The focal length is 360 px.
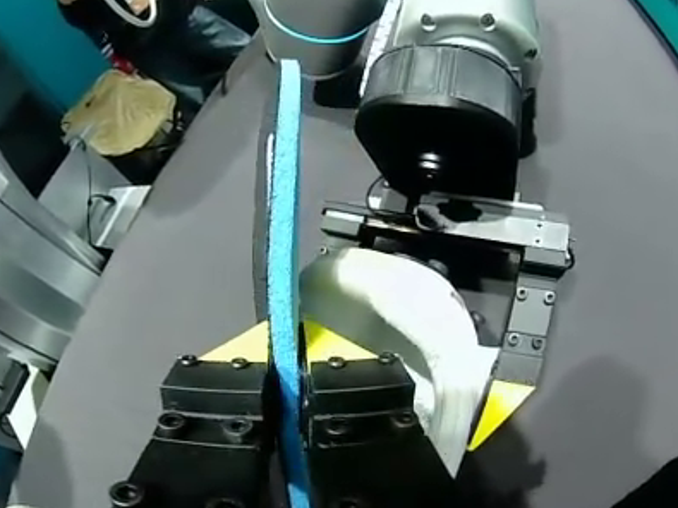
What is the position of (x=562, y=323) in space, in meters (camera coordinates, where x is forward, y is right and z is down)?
(0.174, 0.125, 0.044)

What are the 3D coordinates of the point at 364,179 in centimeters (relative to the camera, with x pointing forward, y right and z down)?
(28.8, 2.1, -5.9)

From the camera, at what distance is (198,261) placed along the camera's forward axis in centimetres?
31.6

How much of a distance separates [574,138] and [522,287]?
5.88 inches

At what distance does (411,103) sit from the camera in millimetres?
111

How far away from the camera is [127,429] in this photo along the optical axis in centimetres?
24.5

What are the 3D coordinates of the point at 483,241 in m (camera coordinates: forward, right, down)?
(0.156, 0.066, -0.004)

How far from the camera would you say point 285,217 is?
10.1 cm

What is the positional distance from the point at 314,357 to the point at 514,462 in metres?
0.14

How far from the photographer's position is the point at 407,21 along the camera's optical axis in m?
0.18

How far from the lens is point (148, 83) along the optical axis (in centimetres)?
178.7

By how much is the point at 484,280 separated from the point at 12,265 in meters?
0.70

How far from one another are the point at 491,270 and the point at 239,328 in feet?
0.59

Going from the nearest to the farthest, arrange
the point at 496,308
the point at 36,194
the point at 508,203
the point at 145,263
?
the point at 508,203 → the point at 496,308 → the point at 145,263 → the point at 36,194

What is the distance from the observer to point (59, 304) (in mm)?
544

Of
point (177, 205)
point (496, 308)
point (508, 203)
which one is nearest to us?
point (508, 203)

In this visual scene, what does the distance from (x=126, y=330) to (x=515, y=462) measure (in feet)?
1.10

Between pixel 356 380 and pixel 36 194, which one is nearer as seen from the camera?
pixel 356 380

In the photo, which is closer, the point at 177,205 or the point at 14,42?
the point at 177,205

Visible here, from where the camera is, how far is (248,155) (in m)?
0.37

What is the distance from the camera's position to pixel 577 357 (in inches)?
6.37

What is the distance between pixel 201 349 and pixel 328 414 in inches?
8.33
